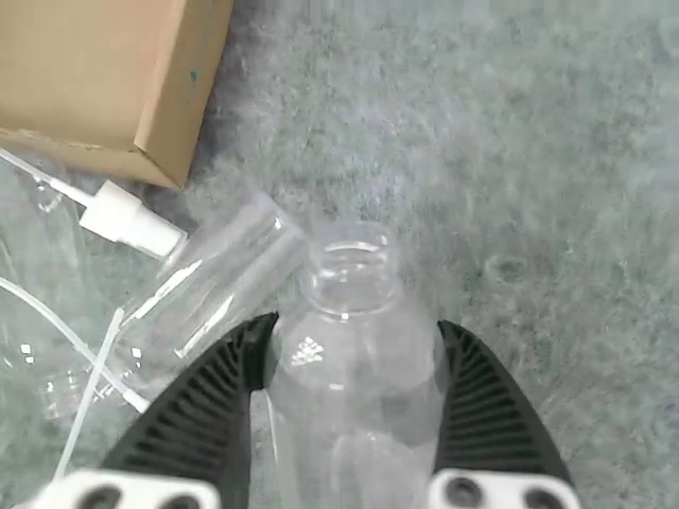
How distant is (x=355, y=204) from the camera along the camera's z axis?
0.244 meters

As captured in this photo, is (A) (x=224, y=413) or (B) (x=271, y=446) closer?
(A) (x=224, y=413)

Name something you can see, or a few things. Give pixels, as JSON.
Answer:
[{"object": "uncapped bottle", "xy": [350, 281]}]

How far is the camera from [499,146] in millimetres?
251

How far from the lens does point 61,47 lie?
261 mm

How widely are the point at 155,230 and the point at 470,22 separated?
202 millimetres

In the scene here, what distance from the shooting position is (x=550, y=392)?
22.4 centimetres

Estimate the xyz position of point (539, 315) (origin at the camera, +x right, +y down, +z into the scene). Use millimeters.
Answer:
(92, 29, 231)

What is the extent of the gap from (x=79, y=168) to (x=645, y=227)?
288 millimetres

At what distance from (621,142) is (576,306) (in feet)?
0.303

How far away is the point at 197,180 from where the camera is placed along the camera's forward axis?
0.805 feet

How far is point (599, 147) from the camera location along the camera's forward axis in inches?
9.90

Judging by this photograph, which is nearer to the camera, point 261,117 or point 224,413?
point 224,413

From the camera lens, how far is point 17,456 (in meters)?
0.213

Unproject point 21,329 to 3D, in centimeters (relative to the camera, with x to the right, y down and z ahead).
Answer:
(-15.5, 3.5, 22.7)

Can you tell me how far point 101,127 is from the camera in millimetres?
250

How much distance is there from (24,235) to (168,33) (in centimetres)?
12.5

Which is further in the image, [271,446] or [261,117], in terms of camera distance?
[261,117]
